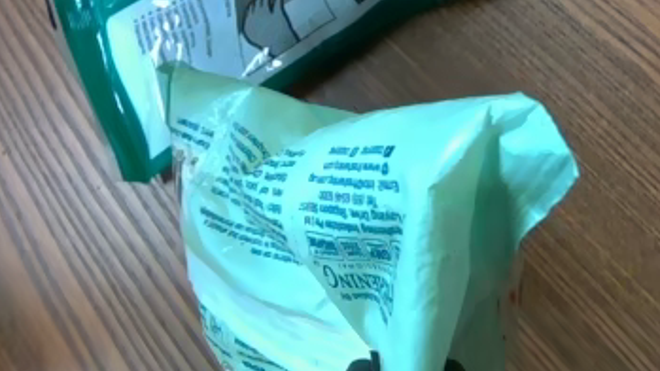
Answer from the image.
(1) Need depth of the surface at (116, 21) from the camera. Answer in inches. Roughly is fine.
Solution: About 10 in.
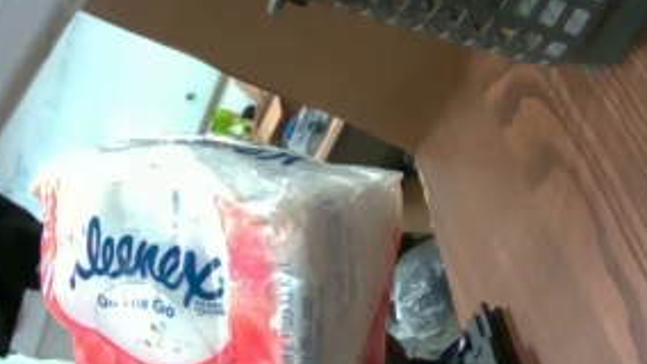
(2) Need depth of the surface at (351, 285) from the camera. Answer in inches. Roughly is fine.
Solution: About 4 in.
